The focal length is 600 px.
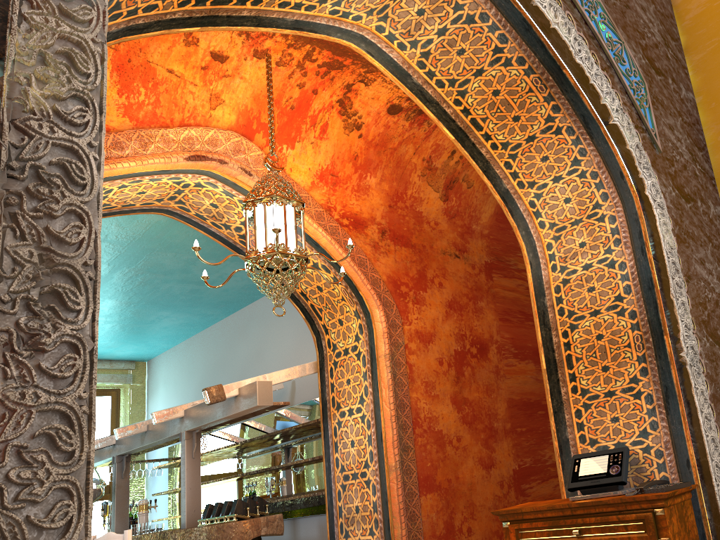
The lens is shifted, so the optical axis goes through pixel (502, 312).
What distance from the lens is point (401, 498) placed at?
5993 mm

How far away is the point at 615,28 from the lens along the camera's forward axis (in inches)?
202

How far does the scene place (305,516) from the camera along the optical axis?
308 inches

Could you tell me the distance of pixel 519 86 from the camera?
14.4 ft

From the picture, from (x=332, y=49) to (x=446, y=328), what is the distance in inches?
130

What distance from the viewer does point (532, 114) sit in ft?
14.9

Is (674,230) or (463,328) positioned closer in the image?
(674,230)

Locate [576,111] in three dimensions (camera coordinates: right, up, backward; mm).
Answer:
(510, 1487, -4420)

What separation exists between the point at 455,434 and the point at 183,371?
650cm

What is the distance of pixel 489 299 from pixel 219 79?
13.5 ft

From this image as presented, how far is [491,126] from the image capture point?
15.4 feet

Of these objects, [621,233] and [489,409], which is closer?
[621,233]

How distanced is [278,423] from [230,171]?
415 cm

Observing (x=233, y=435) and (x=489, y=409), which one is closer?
(x=489, y=409)

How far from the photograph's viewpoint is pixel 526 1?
398 cm

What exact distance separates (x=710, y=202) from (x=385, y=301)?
356 cm

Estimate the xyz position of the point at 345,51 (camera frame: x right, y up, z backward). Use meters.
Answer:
(-1.49, 2.39, -5.47)

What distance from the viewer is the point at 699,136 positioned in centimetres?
633

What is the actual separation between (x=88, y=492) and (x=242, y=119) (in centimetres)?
496

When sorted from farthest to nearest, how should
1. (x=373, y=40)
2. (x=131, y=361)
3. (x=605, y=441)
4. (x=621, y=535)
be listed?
1. (x=131, y=361)
2. (x=605, y=441)
3. (x=373, y=40)
4. (x=621, y=535)

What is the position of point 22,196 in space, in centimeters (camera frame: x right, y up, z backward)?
(-113, 27, -140)

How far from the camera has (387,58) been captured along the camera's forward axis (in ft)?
14.3

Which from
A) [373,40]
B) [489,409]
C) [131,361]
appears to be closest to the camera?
[373,40]
